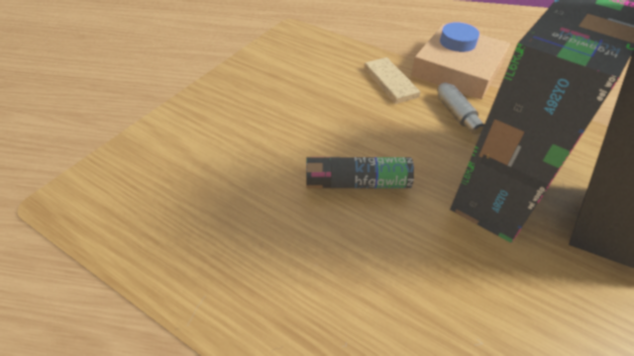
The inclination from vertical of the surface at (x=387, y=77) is 89 degrees.
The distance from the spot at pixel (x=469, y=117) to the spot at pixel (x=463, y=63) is 2.4 inches.
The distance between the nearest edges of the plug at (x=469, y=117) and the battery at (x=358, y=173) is 2.5 inches.
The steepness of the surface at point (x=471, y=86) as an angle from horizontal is 90 degrees.
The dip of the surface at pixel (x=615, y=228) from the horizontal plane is 90 degrees.
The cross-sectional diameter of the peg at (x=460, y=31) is 1.3 inches.
